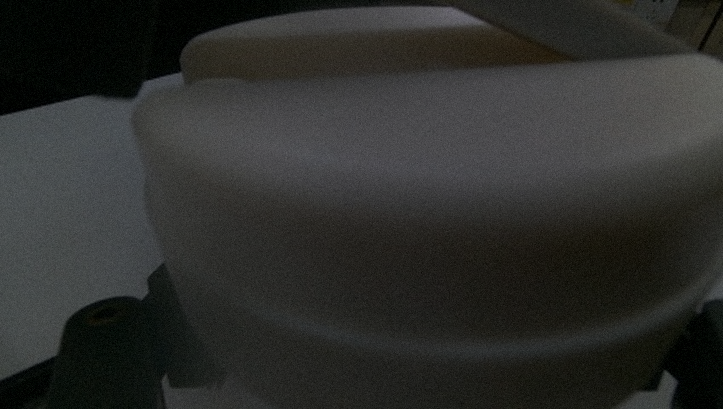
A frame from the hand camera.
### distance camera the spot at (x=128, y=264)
7.0 inches

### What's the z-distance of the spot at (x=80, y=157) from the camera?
10.5 inches

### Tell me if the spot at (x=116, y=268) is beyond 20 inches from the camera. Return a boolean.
false

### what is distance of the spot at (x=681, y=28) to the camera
38.7 inches

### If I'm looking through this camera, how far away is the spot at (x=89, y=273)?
6.8 inches

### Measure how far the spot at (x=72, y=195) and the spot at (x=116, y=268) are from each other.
3.4 inches

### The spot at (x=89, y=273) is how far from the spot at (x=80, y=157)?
5.4 inches

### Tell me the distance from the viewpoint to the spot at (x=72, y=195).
8.9 inches

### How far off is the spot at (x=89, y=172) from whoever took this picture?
9.8 inches

